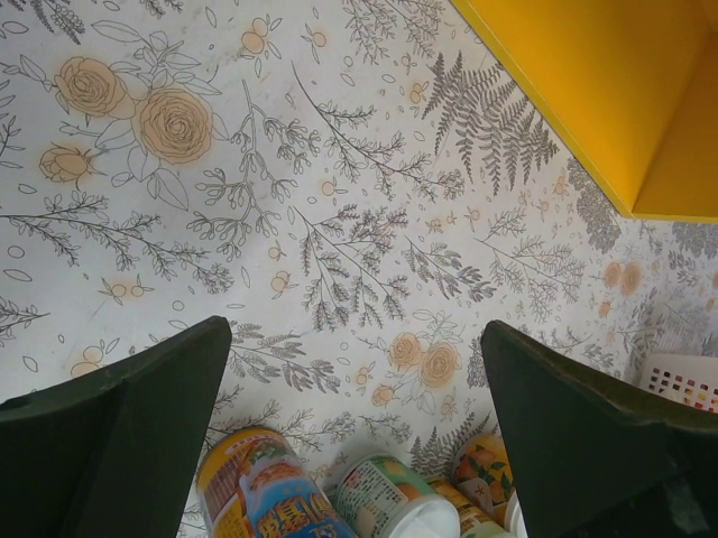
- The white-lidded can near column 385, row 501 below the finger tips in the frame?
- Yes
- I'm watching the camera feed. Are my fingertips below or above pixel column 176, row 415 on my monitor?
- Above
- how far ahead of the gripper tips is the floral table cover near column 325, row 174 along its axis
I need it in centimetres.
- 14.8 centimetres
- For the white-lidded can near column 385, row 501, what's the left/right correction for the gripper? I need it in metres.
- Right by 0.020 metres
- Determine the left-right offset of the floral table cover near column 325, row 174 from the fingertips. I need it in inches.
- Left by 0.7 inches
